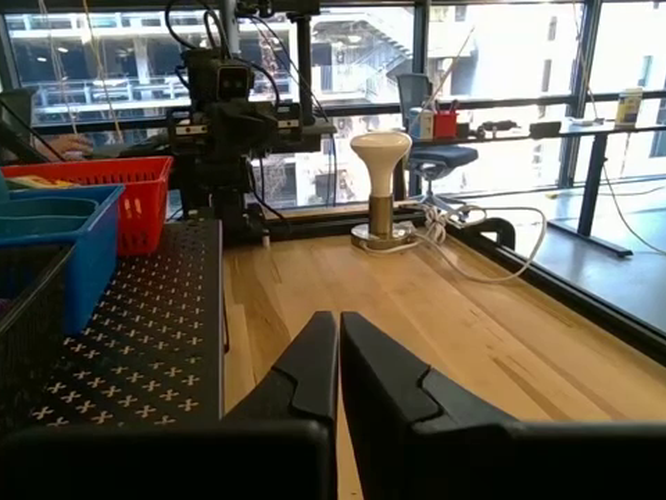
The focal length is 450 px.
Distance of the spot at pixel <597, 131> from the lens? I'd estimate 276.3 centimetres.
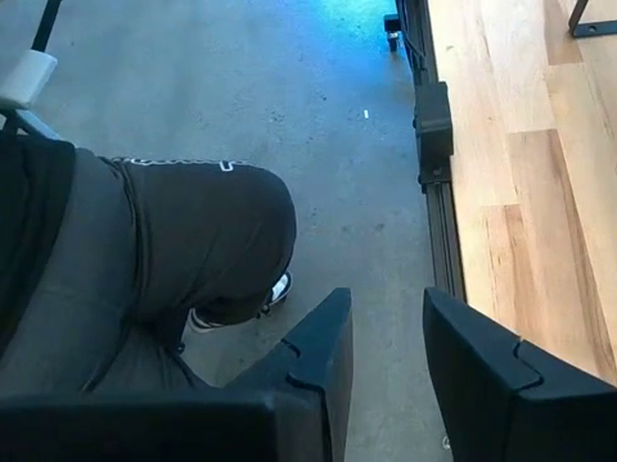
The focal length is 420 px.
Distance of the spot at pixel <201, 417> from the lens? I'd estimate 3.6 centimetres.
